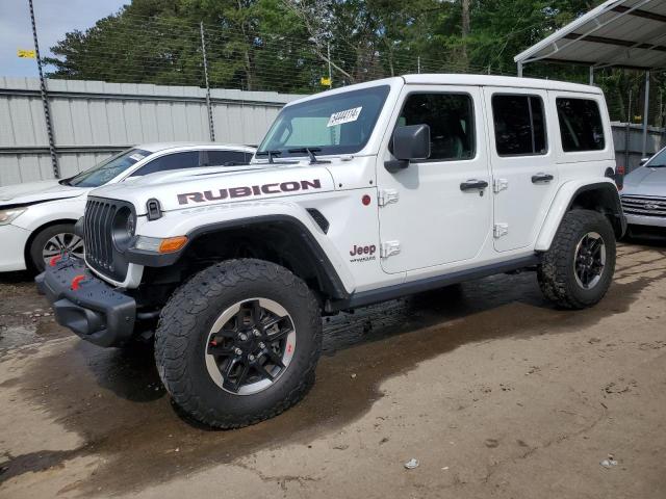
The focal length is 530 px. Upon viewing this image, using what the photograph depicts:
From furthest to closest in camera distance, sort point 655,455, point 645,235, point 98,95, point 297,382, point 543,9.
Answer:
point 543,9 → point 98,95 → point 645,235 → point 297,382 → point 655,455

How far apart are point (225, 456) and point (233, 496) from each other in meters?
0.34

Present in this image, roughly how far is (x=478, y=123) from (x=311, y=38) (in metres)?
20.2

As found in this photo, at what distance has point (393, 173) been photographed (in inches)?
137

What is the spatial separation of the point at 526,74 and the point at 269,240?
57.0 ft

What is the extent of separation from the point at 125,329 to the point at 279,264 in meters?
1.04

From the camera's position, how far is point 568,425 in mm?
2920

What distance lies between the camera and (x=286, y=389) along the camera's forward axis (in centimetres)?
308

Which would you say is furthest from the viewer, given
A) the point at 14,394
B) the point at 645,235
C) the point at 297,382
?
the point at 645,235

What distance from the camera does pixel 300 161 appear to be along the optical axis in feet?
12.0

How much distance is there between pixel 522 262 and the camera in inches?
173

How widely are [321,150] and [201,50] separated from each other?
902 centimetres

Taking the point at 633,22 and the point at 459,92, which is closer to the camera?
the point at 459,92

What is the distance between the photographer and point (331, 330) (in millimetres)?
4766

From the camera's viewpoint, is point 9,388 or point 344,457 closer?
point 344,457

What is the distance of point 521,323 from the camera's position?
466 centimetres

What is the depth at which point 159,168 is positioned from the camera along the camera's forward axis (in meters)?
6.75

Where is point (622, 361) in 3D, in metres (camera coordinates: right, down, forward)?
(2.07, 0.80, 3.78)

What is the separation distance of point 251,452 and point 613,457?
1.82 meters

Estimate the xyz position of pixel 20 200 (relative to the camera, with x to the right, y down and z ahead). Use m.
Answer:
(-3.67, -0.58, 6.21)

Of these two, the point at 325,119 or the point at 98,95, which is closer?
the point at 325,119

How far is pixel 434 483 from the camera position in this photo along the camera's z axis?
246 cm

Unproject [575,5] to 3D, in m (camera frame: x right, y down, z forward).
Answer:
(8.22, -8.25, 17.91)
